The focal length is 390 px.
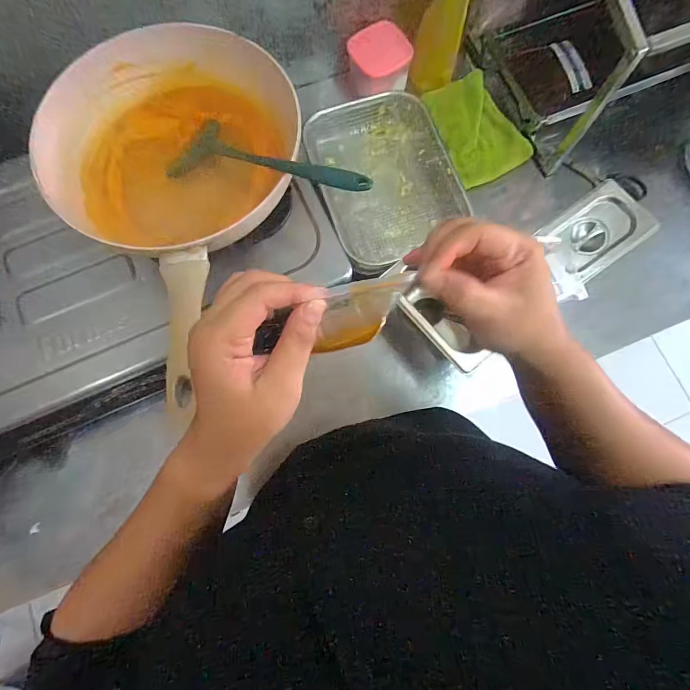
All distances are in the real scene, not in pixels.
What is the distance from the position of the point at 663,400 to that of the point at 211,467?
181.3 centimetres

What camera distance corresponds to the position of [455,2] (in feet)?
1.832

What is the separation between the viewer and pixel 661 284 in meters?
0.601

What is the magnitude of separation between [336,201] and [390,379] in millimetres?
318

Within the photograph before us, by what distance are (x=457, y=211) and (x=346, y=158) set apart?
0.718 feet

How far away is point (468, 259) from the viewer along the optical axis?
9.62 inches

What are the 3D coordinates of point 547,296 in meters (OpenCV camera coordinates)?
(0.136, -0.033, 0.260)

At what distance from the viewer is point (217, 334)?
0.696 feet

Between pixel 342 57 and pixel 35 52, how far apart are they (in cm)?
45.1

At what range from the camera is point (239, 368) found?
21.7 cm

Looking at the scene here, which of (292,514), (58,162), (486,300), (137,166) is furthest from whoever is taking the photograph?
(137,166)

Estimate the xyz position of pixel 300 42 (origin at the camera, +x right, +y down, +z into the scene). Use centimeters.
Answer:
(-7.2, -49.3, 63.0)

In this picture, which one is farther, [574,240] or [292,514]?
[574,240]

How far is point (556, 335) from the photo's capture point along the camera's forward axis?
0.870ft

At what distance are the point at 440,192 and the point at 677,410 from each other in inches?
58.21

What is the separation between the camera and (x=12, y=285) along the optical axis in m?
0.522

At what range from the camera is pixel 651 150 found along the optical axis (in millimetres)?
675

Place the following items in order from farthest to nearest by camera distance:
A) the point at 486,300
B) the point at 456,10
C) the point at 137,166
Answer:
1. the point at 456,10
2. the point at 137,166
3. the point at 486,300

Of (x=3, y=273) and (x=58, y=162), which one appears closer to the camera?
(x=58, y=162)

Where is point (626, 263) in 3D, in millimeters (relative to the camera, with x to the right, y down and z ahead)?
(436, -127, 599)

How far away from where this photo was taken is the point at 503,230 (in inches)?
9.56

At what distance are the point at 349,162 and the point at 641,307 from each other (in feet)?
1.740

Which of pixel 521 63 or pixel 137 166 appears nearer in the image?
pixel 137 166
